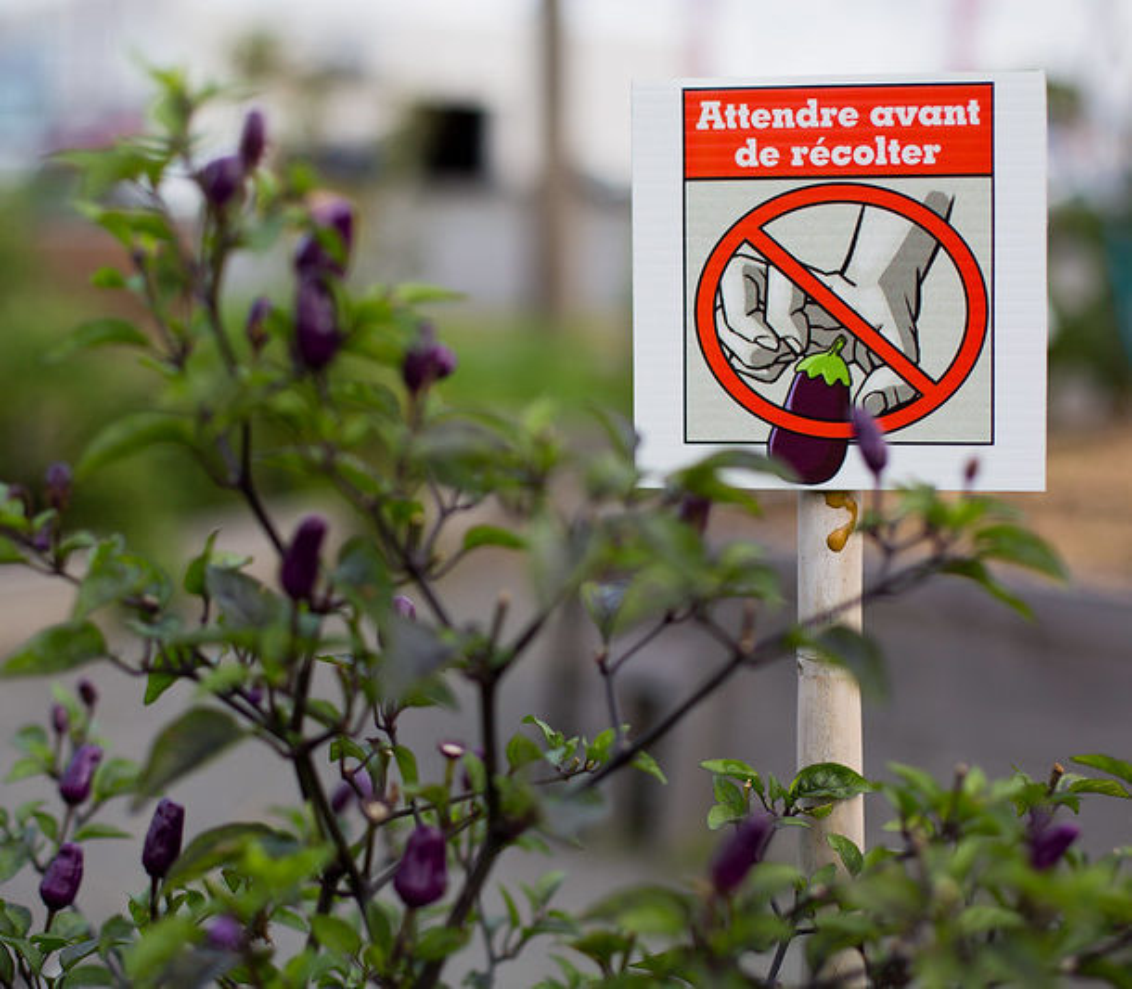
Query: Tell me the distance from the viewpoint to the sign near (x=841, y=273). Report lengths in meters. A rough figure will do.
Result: 0.77
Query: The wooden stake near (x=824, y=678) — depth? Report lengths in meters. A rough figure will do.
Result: 0.79
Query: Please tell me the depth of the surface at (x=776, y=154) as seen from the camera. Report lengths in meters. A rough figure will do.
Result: 0.77
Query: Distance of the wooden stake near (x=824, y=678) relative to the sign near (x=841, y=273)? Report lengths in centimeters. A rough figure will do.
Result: 15
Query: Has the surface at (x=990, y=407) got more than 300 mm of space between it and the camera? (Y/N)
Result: Y
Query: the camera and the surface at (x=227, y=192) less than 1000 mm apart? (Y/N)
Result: Y
